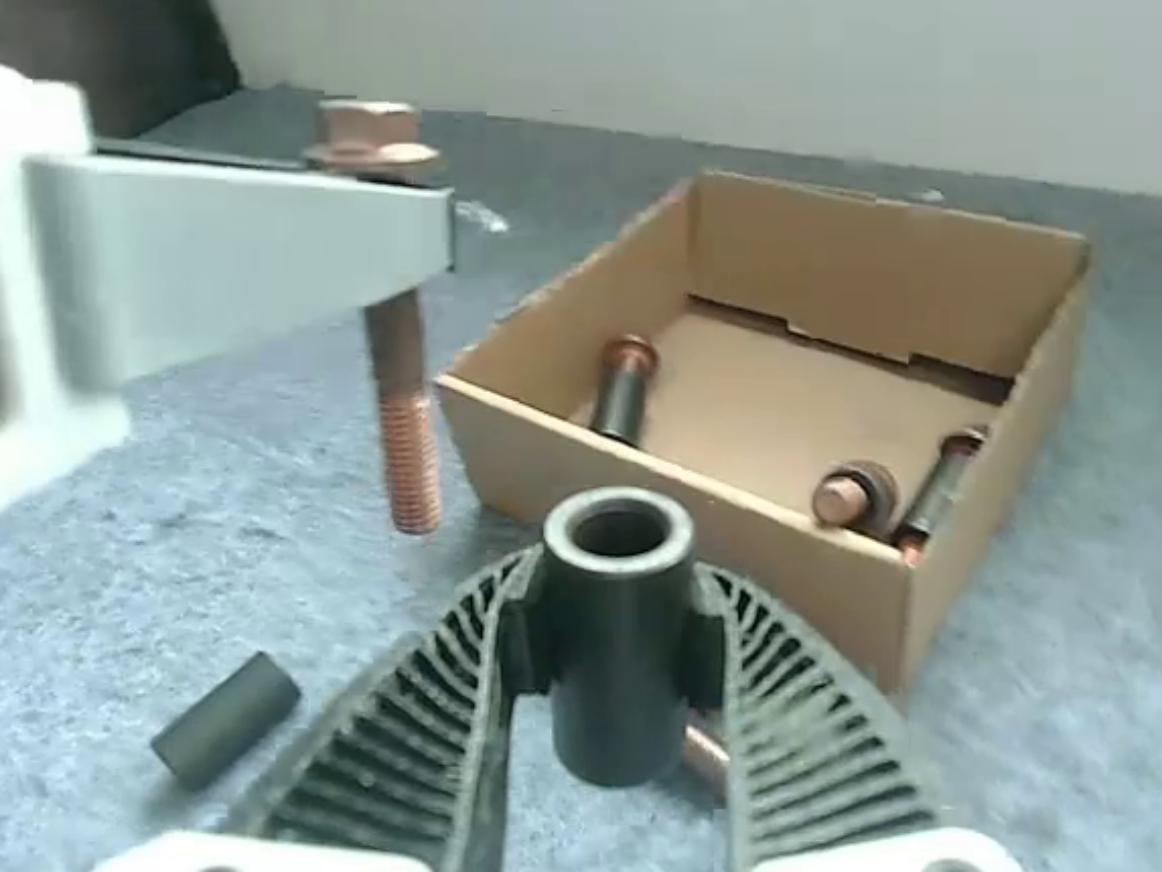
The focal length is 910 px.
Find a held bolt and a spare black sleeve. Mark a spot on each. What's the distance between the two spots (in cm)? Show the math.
Held bolt: at (400, 394), depth ≈ 16.0 cm
Spare black sleeve: at (226, 714), depth ≈ 23.6 cm
Difference in the image plane ≈ 10.5 cm
Depth difference = 23.6 − 16.0 = 7.6 cm
Straight-line distance = √(difference in the image plane² + depth difference²) = √(10.5² + 7.6²) = 13.0 cm
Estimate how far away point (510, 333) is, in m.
0.298
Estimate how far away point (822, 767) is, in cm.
8.6
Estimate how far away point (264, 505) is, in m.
0.319
